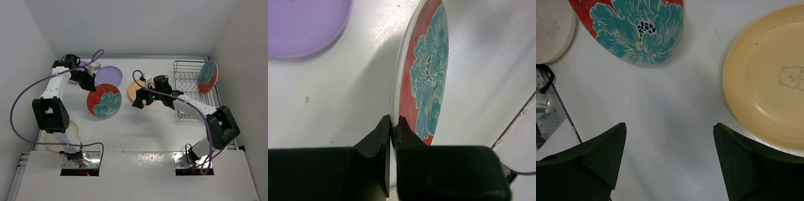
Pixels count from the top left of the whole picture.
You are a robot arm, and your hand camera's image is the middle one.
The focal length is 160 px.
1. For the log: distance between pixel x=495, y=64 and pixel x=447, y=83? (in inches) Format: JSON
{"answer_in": 4.5}
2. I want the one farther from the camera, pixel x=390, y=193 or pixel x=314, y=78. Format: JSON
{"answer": "pixel x=390, y=193"}
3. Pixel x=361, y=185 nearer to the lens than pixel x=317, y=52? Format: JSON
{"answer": true}
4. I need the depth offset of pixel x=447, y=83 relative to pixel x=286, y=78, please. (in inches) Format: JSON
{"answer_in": 2.7}
